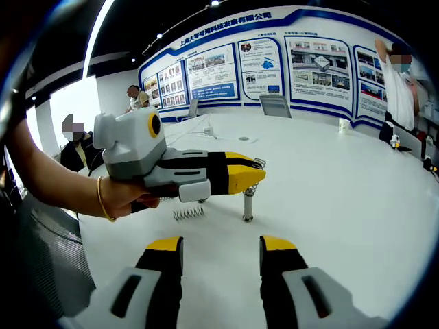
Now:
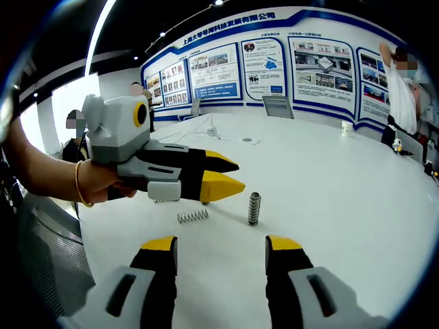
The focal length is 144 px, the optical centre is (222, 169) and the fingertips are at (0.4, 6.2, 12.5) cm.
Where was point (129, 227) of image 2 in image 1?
[129, 226]
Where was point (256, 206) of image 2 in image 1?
[250, 203]
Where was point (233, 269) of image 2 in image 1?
[229, 264]
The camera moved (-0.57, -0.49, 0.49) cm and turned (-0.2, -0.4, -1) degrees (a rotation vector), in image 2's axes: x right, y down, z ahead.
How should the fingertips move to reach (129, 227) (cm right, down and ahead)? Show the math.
Same point in image 1: (129, 226)
Lens distortion: too large to triangulate
Estimated depth ≈ 20.9 cm
Right of the camera ≈ -16.8 cm
Down from the camera ≈ 10.5 cm
Offset = (right, down, depth) - fingertips = (-16.8, 10.5, 20.9) - (0.4, 6.2, 12.5) = (-17.2, 4.3, 8.4) cm
If I closed now, would that point be between the fingertips? no
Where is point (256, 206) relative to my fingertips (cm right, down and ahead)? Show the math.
Same point in image 1: (250, 203)
Lens distortion: small
Corrected for the turn = (250, 203) rotated by (0.2, 0.4, 1) degrees = (250, 203)
Shift in x = 250 - 256 = -6 px, too small to triangulate
Estimated depth ≈ 18.7 cm
Right of the camera ≈ 4.6 cm
Down from the camera ≈ 5.0 cm
Offset = (right, down, depth) - fingertips = (4.6, 5.0, 18.7) - (0.4, 6.2, 12.5) = (4.2, -1.2, 6.2) cm
If I closed now, would that point be between the fingertips? no
